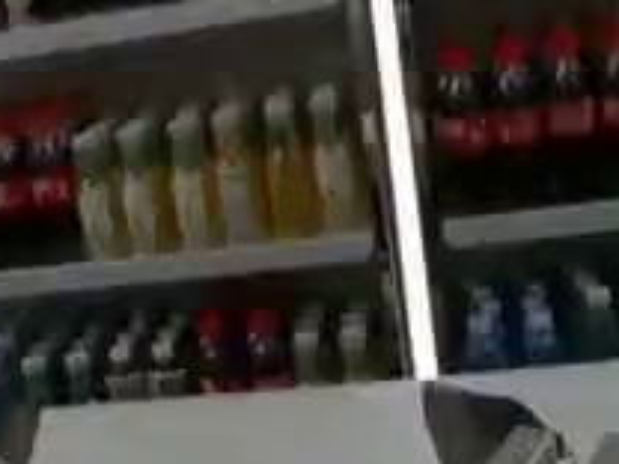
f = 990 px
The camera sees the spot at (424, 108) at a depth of 4.3 ft.
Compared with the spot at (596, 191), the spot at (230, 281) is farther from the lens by 0.8 ft.
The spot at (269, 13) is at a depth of 4.6 ft.
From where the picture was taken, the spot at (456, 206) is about 4.6 ft away.
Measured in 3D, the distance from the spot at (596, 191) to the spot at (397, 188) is 1.0 ft.
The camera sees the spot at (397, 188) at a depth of 4.2 ft.
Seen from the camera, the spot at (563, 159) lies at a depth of 4.7 ft.
